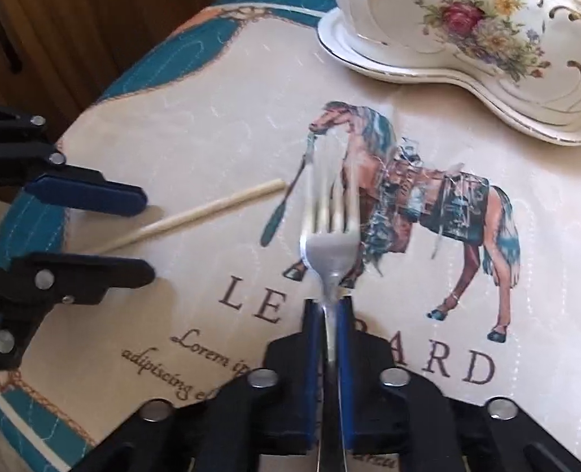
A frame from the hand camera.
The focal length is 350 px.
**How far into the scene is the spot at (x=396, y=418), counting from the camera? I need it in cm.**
Approximately 6.9 cm.

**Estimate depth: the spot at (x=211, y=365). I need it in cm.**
Approximately 12.4 cm.

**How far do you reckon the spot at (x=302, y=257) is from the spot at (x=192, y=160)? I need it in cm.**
Approximately 7.9 cm.

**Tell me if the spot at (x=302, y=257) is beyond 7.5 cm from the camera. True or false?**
True.

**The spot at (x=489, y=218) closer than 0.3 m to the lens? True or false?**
True.

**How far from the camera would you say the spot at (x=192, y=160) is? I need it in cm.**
Approximately 17.3 cm.

